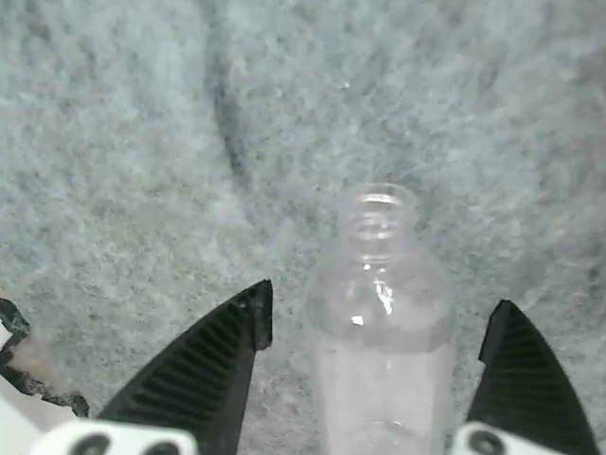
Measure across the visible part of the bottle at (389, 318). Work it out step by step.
Actual size ≈ 4.8 cm
Opposite edges: (307, 318), (454, 318)
Apparent size = 454 - 307 = 147 px
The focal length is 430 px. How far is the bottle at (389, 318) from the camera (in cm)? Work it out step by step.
Depth = focal length · actual size / apparent size = 430 · 4.8 / 147 = 14.0 cm
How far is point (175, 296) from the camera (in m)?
0.156
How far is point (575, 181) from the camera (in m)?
0.114
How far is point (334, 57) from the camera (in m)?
0.107
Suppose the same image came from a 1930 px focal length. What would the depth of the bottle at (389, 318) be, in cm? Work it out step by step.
Depth = focal length · actual size / apparent size = 1930 · 4.8 / 147 = 63.0 cm
